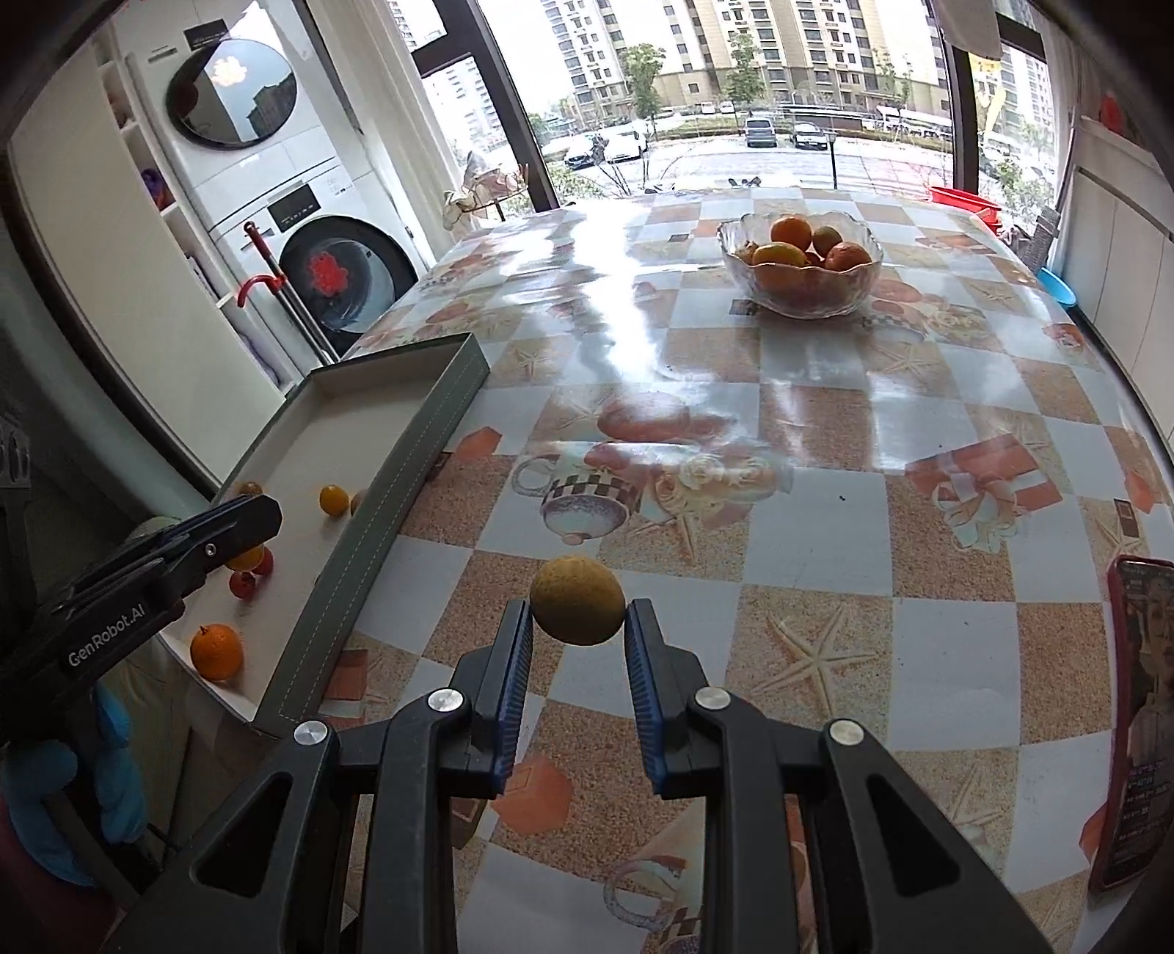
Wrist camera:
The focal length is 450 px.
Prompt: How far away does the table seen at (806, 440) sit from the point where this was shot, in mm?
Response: roughly 207 millimetres

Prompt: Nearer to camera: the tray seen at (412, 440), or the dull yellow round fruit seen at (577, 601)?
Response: the dull yellow round fruit

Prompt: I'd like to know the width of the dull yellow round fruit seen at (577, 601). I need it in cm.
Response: roughly 2.6 centimetres

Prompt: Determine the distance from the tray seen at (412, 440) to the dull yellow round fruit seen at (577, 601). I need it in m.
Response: roughly 0.183 metres

